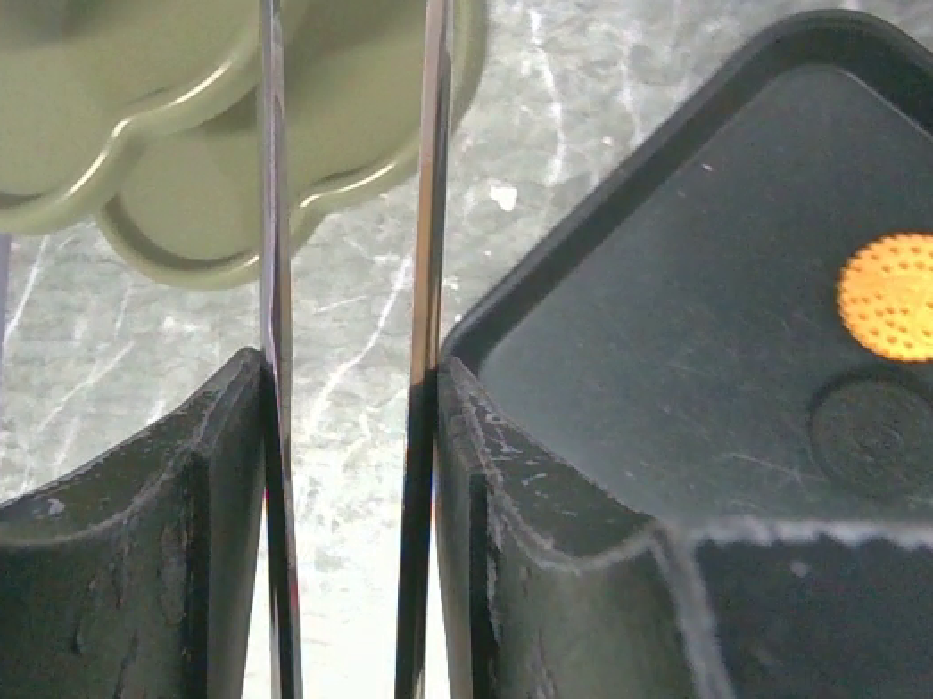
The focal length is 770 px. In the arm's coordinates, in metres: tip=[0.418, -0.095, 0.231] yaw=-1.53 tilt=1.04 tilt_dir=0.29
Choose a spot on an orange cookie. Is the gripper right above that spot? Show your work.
Orange cookie: pixel (910, 295)
Where the gripper would land: (558, 360)
Offset right in the image ≈ 0.136 m
Offset up in the image ≈ 0.027 m
Image right, in the arm's axes = (cos(yaw), sin(yaw)) = (cos(-1.53), sin(-1.53)) = (0.041, -0.999)
Image up, in the arm's axes = (-sin(yaw), cos(yaw)) = (0.999, 0.041)
Move = offset right × image right + offset up × image up = 0.136 × (0.041, -0.999) + 0.027 × (0.999, 0.041) = (0.033, -0.135) m
Target = tip + move = (0.418, -0.095) + (0.033, -0.135) = (0.451, -0.230) m
Distance to move = √(0.033² + (-0.135)²) = 0.139 m
Lined up (within 0.02 m)? 0.139 ≥ 0.02, so no
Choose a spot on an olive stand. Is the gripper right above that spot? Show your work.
Olive stand: pixel (152, 75)
Where the gripper would land: (558, 360)
Offset right in the image ≈ -0.122 m
Offset up in the image ≈ 0.103 m
Image right, in the arm's axes = (cos(yaw), sin(yaw)) = (cos(-1.53), sin(-1.53)) = (0.041, -0.999)
Image up, in the arm's axes = (-sin(yaw), cos(yaw)) = (0.999, 0.041)
Move = offset right × image right + offset up × image up = -0.122 × (0.041, -0.999) + 0.103 × (0.999, 0.041) = (0.098, 0.126) m
Target = tip + move = (0.418, -0.095) + (0.098, 0.126) = (0.516, 0.031) m
Distance to move = √(0.098² + 0.126²) = 0.160 m
Lined up (within 0.02 m)? 0.160 ≥ 0.02, so no
